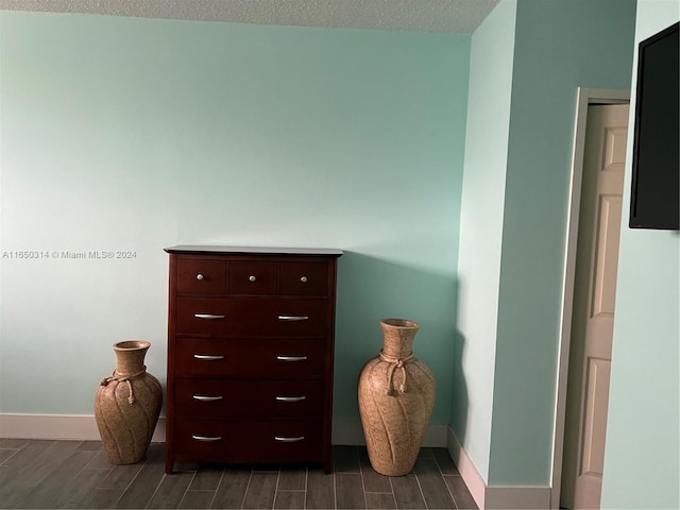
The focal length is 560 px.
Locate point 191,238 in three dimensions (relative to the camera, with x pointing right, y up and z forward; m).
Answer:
(-0.87, 0.10, 3.30)

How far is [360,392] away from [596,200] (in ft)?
5.10

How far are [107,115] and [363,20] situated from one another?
156 centimetres

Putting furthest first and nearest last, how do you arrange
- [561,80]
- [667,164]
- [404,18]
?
[404,18], [561,80], [667,164]

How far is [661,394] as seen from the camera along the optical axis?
143 centimetres

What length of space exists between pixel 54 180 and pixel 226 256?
122cm

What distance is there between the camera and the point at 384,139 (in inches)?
130

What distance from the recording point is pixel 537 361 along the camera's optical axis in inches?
104

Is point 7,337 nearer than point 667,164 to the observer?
No

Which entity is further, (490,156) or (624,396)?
(490,156)

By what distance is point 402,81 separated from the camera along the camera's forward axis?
129 inches

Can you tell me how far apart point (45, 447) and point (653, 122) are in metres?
3.38

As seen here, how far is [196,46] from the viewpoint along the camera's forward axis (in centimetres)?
322

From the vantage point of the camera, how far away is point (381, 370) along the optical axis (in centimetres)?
300

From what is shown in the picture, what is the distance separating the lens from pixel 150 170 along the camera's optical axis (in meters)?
3.27

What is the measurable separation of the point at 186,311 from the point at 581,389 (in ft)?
6.55

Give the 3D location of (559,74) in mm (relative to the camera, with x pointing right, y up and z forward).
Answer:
(1003, 823, 2557)

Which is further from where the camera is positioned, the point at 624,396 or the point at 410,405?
the point at 410,405

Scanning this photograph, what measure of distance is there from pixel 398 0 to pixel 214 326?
1909 millimetres

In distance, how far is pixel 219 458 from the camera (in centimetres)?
296

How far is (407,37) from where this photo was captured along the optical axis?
10.7 feet

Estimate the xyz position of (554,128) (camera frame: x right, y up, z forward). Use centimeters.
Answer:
(98, 58, 257)

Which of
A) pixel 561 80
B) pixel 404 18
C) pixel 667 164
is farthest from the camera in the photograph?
pixel 404 18
